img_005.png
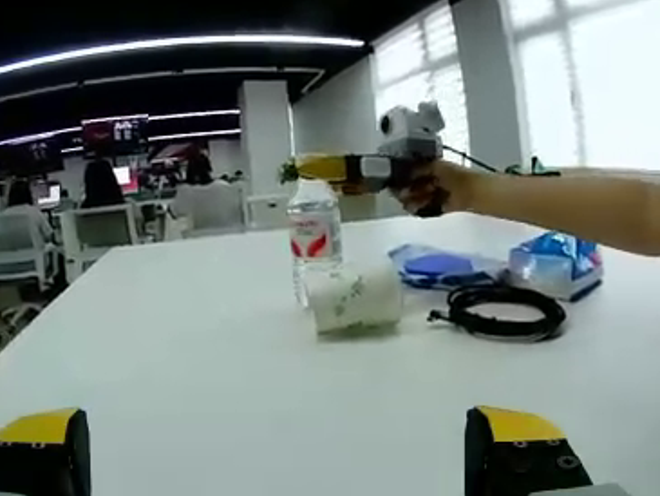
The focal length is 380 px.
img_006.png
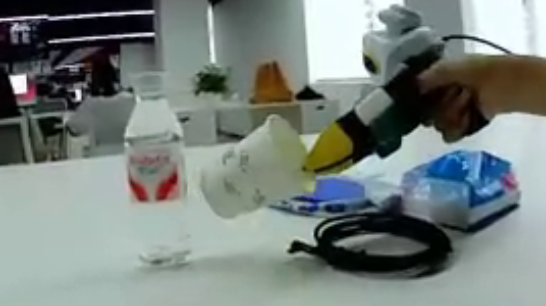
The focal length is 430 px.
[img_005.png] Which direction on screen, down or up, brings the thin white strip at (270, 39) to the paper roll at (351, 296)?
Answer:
Down.
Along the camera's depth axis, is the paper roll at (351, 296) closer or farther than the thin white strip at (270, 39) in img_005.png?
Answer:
Closer.
